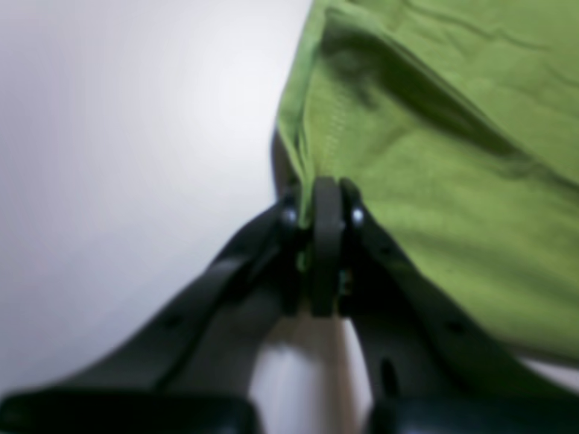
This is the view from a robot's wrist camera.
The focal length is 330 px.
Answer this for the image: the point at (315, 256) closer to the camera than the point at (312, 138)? Yes
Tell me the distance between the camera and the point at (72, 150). 13.1 cm
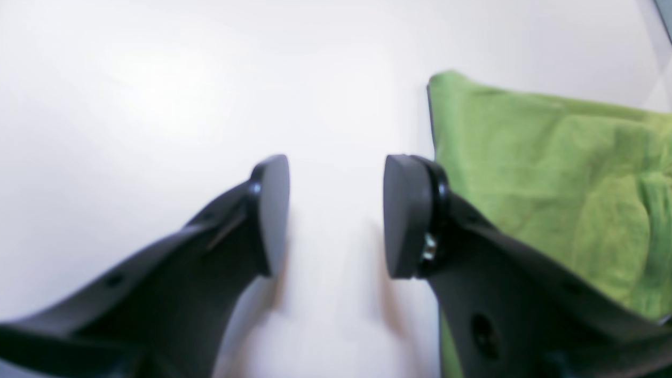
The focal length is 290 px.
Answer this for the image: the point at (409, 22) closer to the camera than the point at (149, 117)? No
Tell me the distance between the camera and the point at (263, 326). 13.7 cm
